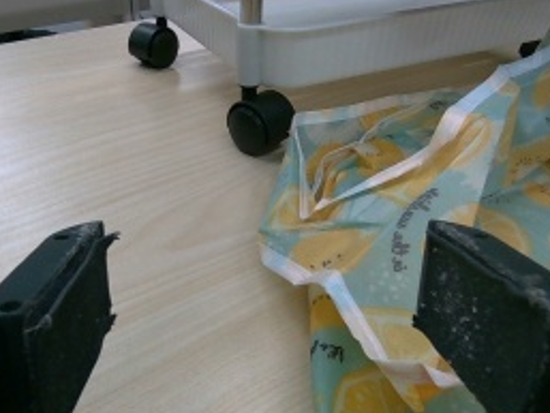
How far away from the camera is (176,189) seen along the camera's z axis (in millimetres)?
259

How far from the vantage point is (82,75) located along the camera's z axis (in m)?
0.375

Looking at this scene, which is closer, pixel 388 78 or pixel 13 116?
pixel 13 116

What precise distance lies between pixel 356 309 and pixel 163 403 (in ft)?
0.247

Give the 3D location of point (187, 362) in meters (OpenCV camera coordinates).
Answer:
(-0.033, 0.059, 0.172)

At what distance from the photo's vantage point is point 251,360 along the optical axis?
17.6cm

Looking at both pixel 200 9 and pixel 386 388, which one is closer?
pixel 386 388

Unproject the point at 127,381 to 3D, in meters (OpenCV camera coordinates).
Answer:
(-0.054, 0.064, 0.163)

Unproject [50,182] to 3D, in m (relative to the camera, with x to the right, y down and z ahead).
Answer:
(-0.129, -0.014, 0.254)

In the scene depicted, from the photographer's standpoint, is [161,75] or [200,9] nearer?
[200,9]

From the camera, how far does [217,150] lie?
29.6 cm

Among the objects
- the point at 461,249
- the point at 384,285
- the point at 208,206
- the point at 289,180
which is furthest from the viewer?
the point at 208,206

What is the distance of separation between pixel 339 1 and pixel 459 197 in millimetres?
355

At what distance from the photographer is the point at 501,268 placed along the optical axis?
0.268 feet

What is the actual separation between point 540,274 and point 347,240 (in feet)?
0.341

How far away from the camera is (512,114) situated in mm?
206

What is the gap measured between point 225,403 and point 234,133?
0.174 metres

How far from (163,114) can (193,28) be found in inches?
2.75

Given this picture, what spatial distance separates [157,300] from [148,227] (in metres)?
0.049

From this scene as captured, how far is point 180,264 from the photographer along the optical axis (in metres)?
0.212

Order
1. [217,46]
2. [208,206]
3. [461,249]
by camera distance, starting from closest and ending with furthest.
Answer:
[461,249]
[208,206]
[217,46]

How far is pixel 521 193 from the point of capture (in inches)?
10.76

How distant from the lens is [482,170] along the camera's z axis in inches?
6.77
